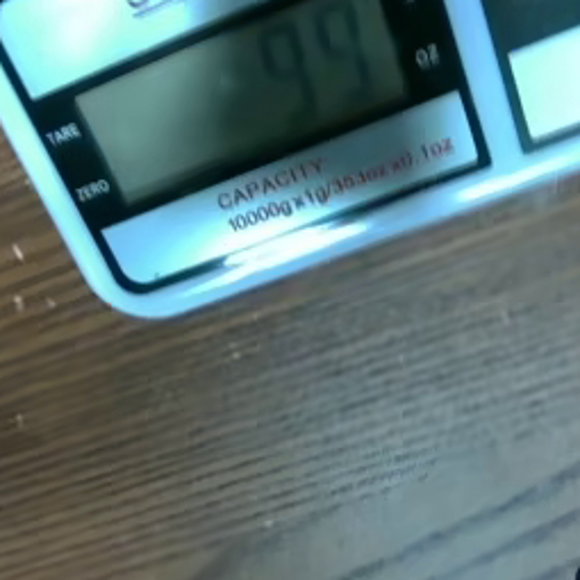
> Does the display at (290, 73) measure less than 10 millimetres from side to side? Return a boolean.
false
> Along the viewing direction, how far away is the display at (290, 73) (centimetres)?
11.8 centimetres
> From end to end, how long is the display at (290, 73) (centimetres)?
5.0 centimetres
